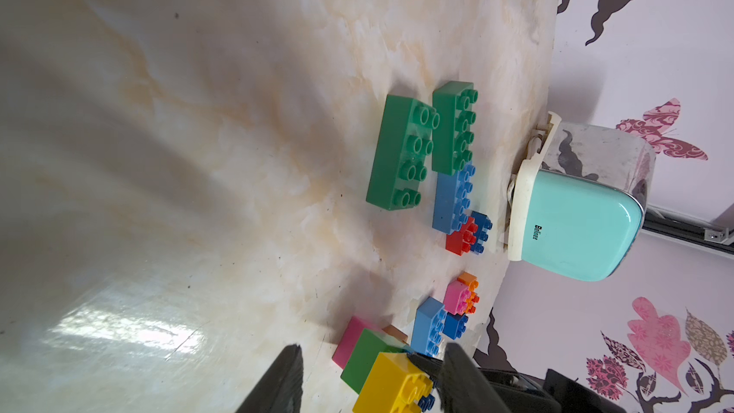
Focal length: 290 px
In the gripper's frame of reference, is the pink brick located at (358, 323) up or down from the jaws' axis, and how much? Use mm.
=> Down by 78 mm.
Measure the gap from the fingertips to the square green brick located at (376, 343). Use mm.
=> 91 mm.
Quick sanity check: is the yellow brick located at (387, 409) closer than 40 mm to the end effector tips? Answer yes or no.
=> No.
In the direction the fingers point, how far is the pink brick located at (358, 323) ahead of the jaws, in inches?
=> 3.3 in.
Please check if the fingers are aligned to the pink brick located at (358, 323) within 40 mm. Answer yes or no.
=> No.
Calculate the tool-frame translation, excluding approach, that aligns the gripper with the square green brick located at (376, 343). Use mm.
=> Right by 5 mm / down by 68 mm.
